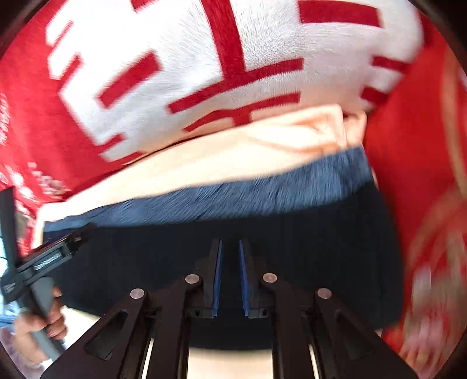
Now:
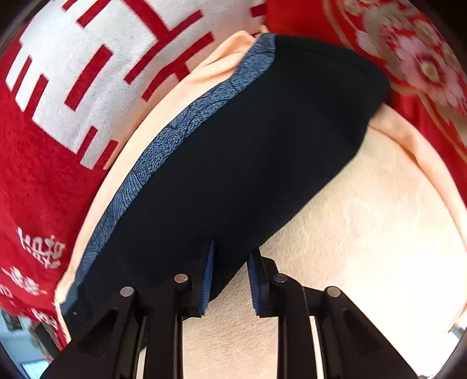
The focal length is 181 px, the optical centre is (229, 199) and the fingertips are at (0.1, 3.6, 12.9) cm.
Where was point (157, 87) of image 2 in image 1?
[205, 123]
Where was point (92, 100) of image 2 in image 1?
[126, 109]
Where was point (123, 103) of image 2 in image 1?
[159, 128]
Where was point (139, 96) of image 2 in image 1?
[181, 127]
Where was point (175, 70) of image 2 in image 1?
[234, 115]
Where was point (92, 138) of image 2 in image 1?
[119, 141]
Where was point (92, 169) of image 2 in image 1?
[112, 162]
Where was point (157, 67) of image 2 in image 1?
[212, 107]
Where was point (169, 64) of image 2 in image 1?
[228, 109]
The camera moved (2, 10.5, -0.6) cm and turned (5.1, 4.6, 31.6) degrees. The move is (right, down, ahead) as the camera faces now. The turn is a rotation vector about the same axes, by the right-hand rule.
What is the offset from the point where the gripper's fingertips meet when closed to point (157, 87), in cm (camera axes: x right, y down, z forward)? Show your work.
Match in image 1: (205, 123)
Lens distortion: too large to triangulate
Depth by eye ≈ 17.8 cm
Right of the camera ≈ -8.9 cm
Down from the camera ≈ -13.9 cm
From the fingertips = (right, down, depth) − fingertips = (-8.9, -13.9, 17.8) − (0.1, 3.6, 12.9) = (-9.0, -17.5, 4.9) cm
Between the fingers? no
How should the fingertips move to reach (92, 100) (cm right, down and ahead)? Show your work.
Match in image 1: (126, 109)
Lens distortion: too large to triangulate
Depth by eye ≈ 13.5 cm
Right of the camera ≈ -15.5 cm
Down from the camera ≈ -11.2 cm
From the fingertips = (right, down, depth) − fingertips = (-15.5, -11.2, 13.5) − (0.1, 3.6, 12.9) = (-15.6, -14.8, 0.6) cm
Between the fingers? no
